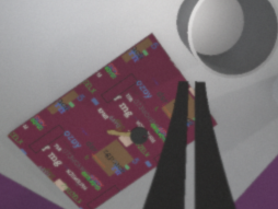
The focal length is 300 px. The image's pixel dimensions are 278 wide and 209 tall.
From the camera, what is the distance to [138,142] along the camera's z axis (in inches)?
15.29

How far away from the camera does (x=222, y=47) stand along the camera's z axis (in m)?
0.354

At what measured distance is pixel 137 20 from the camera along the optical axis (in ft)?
1.149

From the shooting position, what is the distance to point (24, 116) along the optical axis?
1.293ft

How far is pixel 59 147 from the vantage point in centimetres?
39.6

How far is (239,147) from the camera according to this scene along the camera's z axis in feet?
1.330

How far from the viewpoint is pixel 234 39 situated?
0.351 m

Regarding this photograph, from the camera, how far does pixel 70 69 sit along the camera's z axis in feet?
1.223

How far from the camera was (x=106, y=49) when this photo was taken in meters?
0.363
